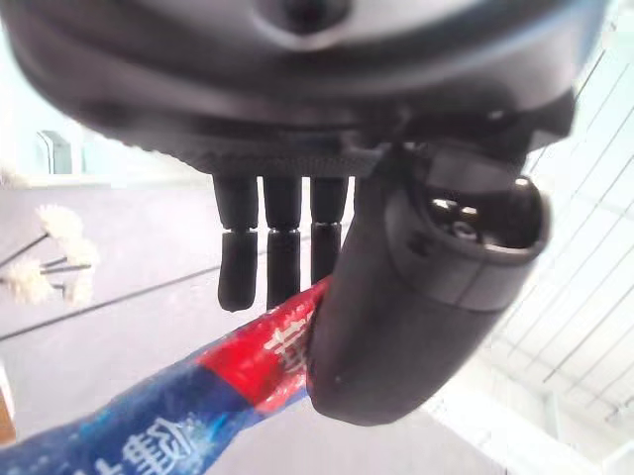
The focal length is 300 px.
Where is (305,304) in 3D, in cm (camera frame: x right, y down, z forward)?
(-0.4, 1.9, 10.2)

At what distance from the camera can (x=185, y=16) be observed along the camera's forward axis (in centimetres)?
4.2

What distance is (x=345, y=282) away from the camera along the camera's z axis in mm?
68

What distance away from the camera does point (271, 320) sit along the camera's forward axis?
96mm

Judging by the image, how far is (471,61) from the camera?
0.043 metres

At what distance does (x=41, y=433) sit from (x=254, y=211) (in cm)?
10.1

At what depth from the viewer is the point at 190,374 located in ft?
0.261

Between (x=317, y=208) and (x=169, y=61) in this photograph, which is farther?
(x=317, y=208)

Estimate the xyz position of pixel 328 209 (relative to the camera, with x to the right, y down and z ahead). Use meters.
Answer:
(0.005, -0.018, 0.137)

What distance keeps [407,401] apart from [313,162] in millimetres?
61

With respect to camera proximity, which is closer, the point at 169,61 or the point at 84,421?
the point at 169,61

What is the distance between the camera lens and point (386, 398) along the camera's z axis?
0.074 m

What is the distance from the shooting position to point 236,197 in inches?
5.17

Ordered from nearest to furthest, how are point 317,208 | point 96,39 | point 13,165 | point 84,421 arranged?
1. point 96,39
2. point 84,421
3. point 317,208
4. point 13,165

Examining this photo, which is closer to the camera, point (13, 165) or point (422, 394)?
point (422, 394)

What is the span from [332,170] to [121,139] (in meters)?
0.041

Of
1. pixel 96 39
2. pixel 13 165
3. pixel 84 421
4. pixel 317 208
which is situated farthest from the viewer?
pixel 13 165

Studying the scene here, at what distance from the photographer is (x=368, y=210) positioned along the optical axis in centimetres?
6.0

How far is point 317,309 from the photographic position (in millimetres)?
101

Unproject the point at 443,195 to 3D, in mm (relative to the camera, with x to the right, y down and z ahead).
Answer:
(22, -10, 53)

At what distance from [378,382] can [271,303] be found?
8.8 cm

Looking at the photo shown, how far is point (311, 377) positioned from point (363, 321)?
0.106ft

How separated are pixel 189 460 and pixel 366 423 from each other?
1.75 inches
